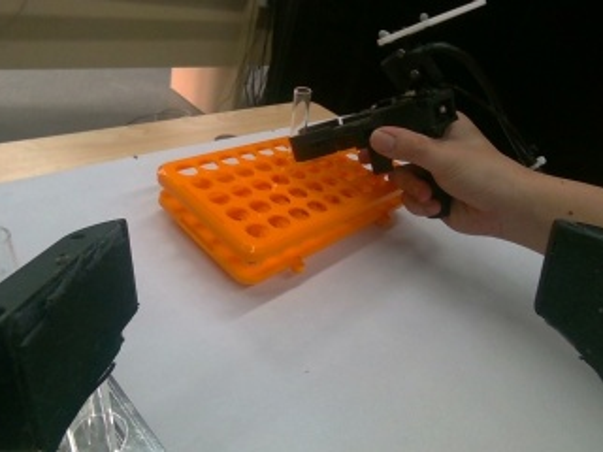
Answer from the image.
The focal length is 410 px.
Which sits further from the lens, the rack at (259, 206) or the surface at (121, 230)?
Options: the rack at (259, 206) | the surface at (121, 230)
the rack at (259, 206)
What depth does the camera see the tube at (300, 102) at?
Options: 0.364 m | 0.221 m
0.364 m
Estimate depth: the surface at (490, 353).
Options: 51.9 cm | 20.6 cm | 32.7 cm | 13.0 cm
32.7 cm
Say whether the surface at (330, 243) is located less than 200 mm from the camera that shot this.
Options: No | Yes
No
